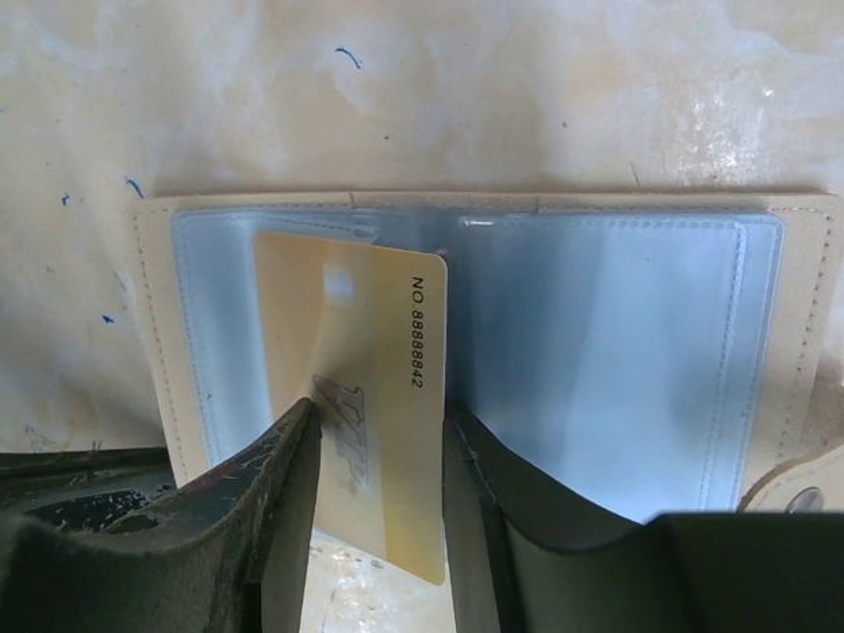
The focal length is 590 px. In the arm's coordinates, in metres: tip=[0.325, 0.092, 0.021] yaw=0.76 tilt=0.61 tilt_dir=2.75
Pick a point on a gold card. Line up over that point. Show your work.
Gold card: pixel (350, 296)
Where the gripper would land: (381, 409)
Error right in the picture ≈ -0.004 m
Error up in the picture ≈ 0.032 m
Picture right, in the arm's axes = (cos(yaw), sin(yaw)) = (cos(0.76), sin(0.76)) = (0.725, 0.689)
Picture up, in the arm's axes = (-sin(yaw), cos(yaw)) = (-0.689, 0.725)
Move = error right × picture right + error up × picture up = -0.004 × (0.725, 0.689) + 0.032 × (-0.689, 0.725) = (-0.025, 0.020) m
Goal = tip + move = (0.325, 0.092) + (-0.025, 0.020) = (0.300, 0.112) m
Distance to move = √((-0.025)² + 0.020²) = 0.032 m
Lined up already (within 0.02 m)? 0.032 ≥ 0.02, so no
